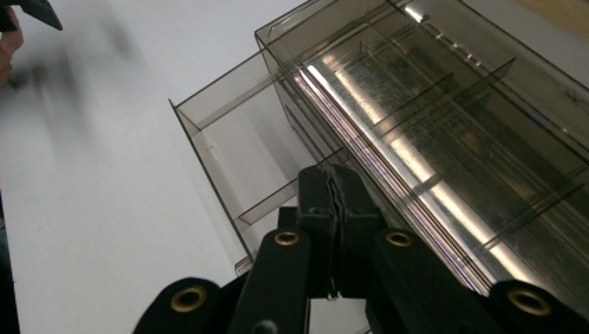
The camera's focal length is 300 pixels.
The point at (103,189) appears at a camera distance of 281 mm.
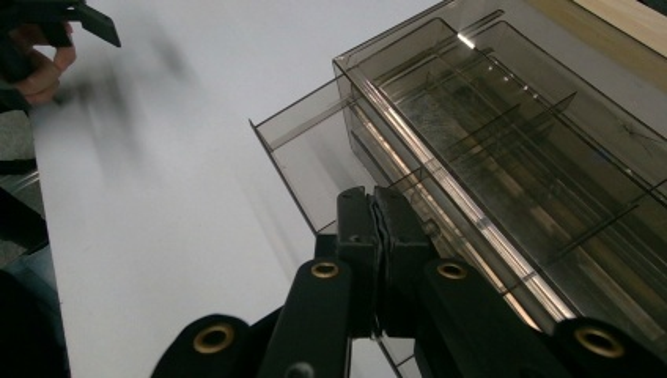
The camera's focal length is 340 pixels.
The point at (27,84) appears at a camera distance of 347 mm.
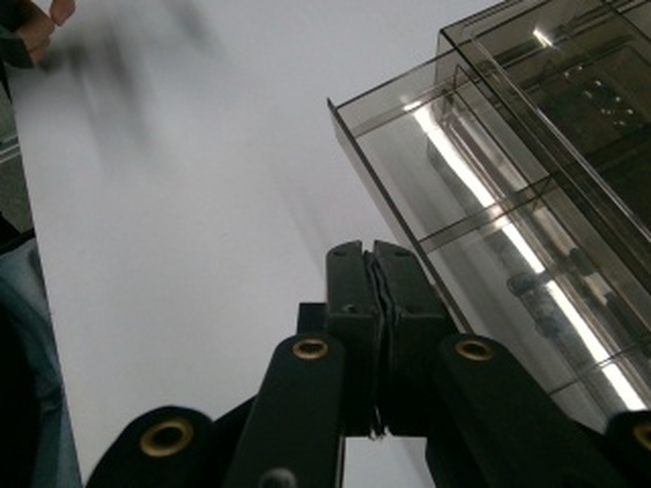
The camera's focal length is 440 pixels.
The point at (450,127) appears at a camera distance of 242 mm.
